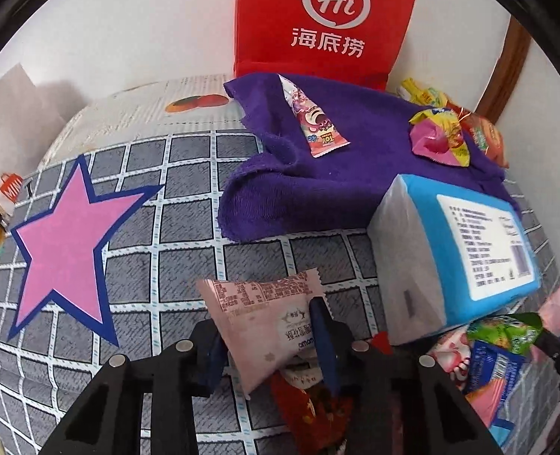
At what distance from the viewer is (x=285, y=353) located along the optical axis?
0.299 feet

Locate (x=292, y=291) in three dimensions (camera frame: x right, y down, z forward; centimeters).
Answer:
(0.6, 3.1, 10.9)

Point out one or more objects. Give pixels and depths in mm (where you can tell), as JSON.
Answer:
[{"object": "crumpled purple towel", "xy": [350, 178]}, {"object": "red wrapper", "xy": [313, 411], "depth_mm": 80}, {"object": "slim pink-and-white candy packet", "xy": [315, 124], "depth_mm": 200}]

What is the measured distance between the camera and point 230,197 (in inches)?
5.18

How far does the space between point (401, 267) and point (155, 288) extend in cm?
14.4

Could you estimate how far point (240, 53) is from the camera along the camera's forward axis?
8.75 inches

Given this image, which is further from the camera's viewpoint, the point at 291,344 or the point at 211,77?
the point at 211,77

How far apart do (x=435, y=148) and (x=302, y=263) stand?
23.5 cm

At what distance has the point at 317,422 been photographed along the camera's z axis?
0.251 feet

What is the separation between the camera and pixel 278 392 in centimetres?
8.5

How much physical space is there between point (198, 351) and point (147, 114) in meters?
0.284

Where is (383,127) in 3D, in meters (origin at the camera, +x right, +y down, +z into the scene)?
(0.134, -0.131, 0.256)

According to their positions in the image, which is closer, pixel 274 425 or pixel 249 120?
pixel 274 425

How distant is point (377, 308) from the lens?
130mm

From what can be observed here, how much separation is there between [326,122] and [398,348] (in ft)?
0.643

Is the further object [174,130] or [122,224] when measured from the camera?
[174,130]

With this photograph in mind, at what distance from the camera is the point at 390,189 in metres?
0.128

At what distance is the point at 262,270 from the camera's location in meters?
0.136
